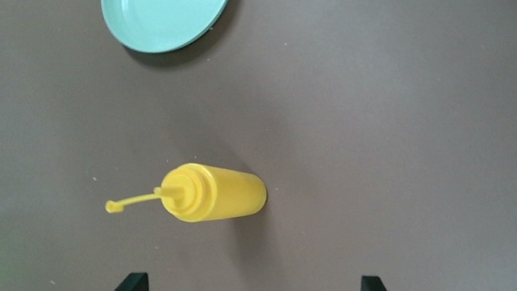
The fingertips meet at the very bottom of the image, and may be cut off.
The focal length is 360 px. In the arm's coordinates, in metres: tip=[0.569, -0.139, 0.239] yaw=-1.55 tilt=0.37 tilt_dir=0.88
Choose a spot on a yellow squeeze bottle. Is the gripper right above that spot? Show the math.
Yellow squeeze bottle: at (197, 192)
Where the gripper would land: (333, 232)
Gap right in the image ≈ -0.088 m
Gap up in the image ≈ 0.044 m
Image right, in the arm's axes = (cos(yaw), sin(yaw)) = (cos(-1.55), sin(-1.55)) = (0.021, -1.000)
Image up, in the arm's axes = (-sin(yaw), cos(yaw)) = (1.000, 0.021)
Move = gap right × image right + gap up × image up = -0.088 × (0.021, -1.000) + 0.044 × (1.000, 0.021) = (0.042, 0.089) m
New position = tip + move = (0.569, -0.139) + (0.042, 0.089) = (0.611, -0.050) m
Distance to move = √(0.042² + 0.089²) = 0.098 m
Lined up (within 0.02 m)? 0.098 ≥ 0.02, so no
